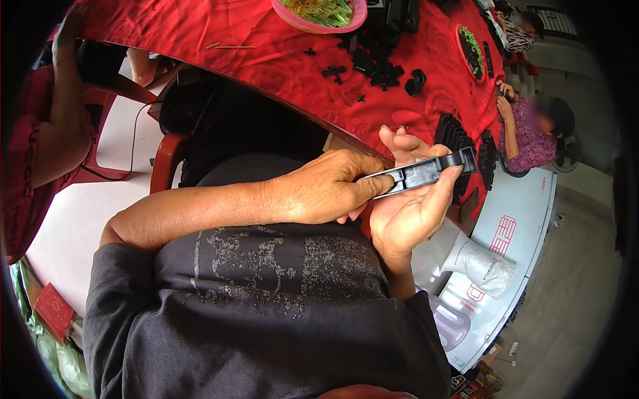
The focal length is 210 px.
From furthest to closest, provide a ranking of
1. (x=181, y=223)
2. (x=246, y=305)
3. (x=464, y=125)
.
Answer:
1. (x=464, y=125)
2. (x=181, y=223)
3. (x=246, y=305)

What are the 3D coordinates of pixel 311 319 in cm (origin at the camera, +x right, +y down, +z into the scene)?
(-0.3, 8.9, 14.0)

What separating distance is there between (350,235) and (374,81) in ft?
0.932

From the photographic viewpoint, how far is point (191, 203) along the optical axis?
6.74 inches

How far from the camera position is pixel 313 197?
0.564 ft

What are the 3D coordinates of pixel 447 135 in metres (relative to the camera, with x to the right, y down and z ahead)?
(0.319, -0.166, 0.401)

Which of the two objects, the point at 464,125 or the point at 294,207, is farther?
the point at 464,125

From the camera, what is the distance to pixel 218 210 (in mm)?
171

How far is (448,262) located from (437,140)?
5.223 ft

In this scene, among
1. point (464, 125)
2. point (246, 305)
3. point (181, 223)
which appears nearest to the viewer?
point (246, 305)

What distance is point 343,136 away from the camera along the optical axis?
1.092ft

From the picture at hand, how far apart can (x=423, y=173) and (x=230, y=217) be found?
0.643 ft

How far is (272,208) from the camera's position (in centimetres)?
17.5

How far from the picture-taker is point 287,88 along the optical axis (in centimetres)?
26.9

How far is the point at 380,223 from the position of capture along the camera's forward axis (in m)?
0.220

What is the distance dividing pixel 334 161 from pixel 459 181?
503mm

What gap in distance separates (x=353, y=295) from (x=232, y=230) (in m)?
0.134

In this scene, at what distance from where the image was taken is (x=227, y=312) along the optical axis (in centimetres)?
11.7

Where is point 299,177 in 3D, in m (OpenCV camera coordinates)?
(-0.014, -0.024, 0.179)

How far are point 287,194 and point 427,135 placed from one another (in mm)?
397

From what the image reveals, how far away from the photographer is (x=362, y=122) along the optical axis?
1.096 ft

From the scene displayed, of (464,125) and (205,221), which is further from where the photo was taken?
(464,125)

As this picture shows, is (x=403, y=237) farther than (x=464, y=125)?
No
